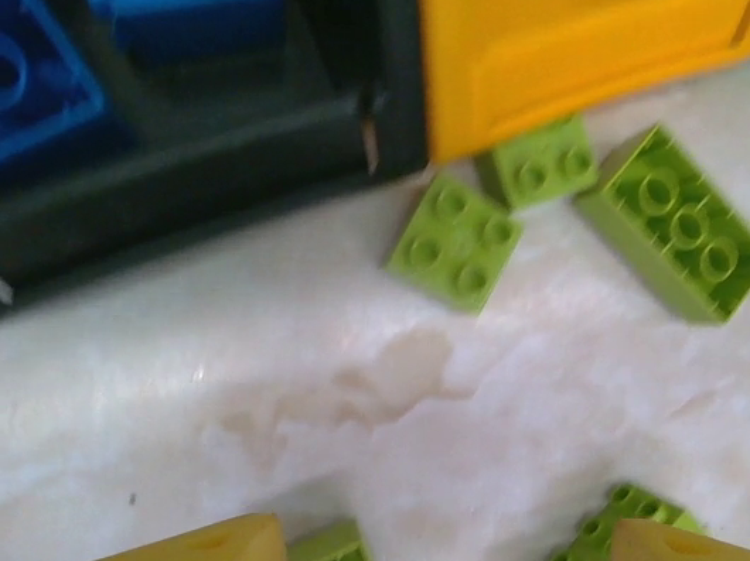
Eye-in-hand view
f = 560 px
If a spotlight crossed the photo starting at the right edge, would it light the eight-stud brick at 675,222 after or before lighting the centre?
before
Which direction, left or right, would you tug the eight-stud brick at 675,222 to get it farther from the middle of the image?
right
